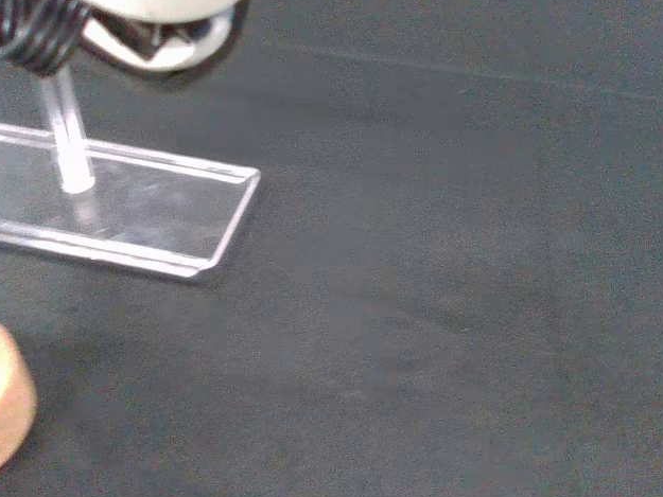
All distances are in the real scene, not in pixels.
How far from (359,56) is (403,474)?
1.300ft

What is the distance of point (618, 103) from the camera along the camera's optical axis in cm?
54.1

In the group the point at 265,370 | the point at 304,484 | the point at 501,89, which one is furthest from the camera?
the point at 501,89

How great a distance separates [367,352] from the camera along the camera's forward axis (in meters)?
0.326

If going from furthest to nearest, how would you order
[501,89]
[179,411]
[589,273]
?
[501,89], [589,273], [179,411]

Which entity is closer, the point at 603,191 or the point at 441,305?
the point at 441,305

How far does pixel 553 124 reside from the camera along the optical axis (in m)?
0.508

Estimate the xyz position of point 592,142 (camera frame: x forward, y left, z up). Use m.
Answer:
(0.492, -0.196, 0.080)

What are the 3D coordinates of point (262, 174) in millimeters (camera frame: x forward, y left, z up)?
(431, 46, 50)

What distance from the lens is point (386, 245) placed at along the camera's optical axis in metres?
0.387

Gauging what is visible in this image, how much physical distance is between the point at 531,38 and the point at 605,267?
11.60 inches

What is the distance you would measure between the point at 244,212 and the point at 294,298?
3.06 inches

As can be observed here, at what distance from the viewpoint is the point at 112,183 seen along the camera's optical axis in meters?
0.409

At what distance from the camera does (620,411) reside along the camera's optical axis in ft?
1.022

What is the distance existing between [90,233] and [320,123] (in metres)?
0.191

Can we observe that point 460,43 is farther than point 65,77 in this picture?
Yes

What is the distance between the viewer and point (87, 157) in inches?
16.82

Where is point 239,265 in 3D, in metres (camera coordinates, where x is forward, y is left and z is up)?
(0.366, 0.052, -0.010)

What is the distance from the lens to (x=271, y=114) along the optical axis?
489mm

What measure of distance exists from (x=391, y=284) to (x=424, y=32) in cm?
32.7

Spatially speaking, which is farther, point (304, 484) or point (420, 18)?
point (420, 18)

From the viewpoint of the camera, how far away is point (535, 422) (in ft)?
0.995

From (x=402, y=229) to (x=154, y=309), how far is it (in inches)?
6.15
